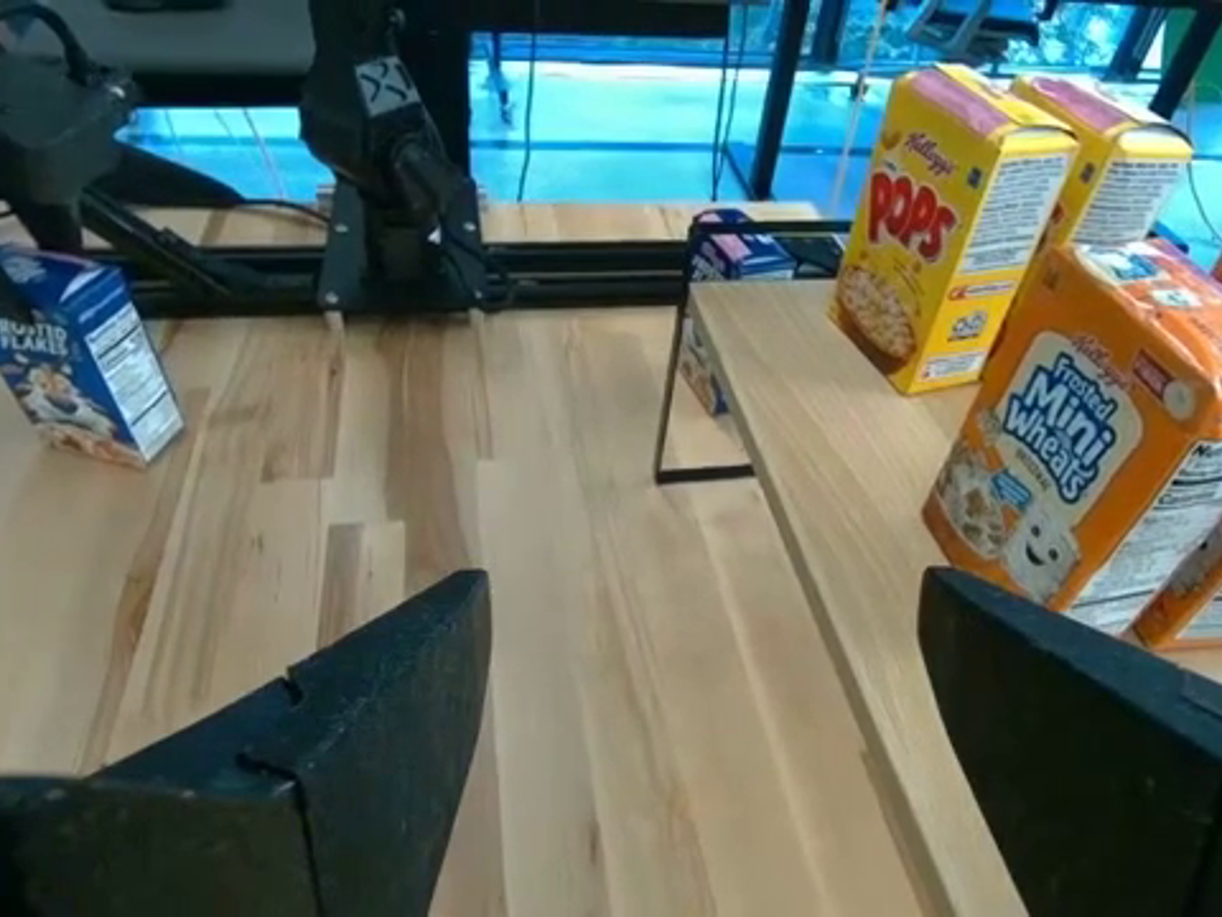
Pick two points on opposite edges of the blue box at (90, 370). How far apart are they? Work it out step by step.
Physical size ~ 13.7 cm
Edges: (10, 245), (149, 461)
Size in pixels = sqrt((149 - 10)**2 + (461 - 245)**2) = 257 px
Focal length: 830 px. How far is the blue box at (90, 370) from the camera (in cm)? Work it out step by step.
Distance = focal length * physical size / size in pixels = 830 * 13.7 / 257 = 44.2 cm
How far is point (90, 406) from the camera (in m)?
0.476
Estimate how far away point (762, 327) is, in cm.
41.9
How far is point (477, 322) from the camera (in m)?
0.655
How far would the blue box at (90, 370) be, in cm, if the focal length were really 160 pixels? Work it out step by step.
Distance = focal length * physical size / size in pixels = 160 * 13.7 / 257 = 8.5 cm
